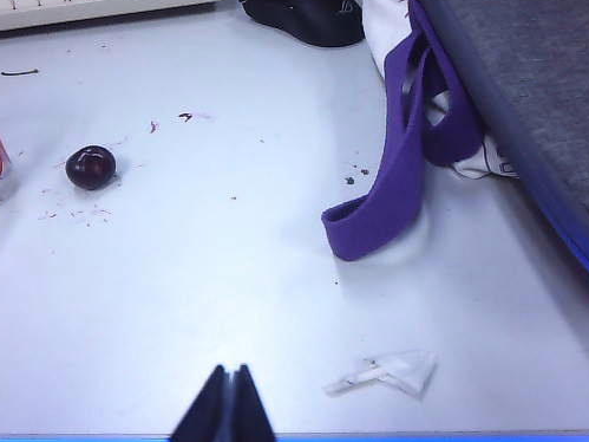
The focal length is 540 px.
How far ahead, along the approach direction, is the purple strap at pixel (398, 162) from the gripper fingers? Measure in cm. 16.1 cm
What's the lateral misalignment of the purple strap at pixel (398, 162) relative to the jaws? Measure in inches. Right: 2.5 in
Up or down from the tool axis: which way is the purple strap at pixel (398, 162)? Down
